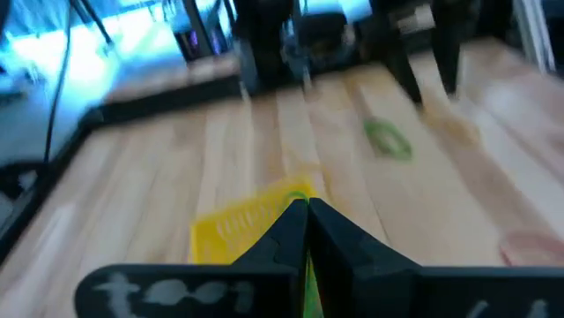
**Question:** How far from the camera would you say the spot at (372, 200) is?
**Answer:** 29.6 cm

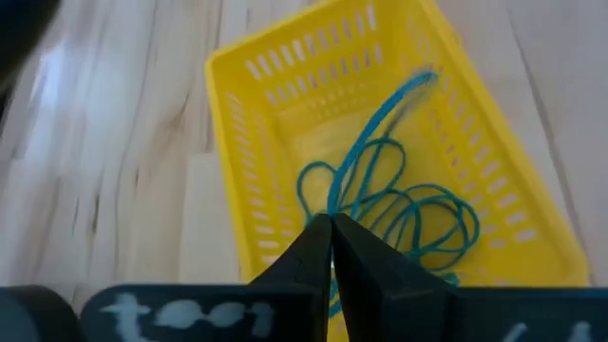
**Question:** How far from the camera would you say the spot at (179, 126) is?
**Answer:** 23.4 cm

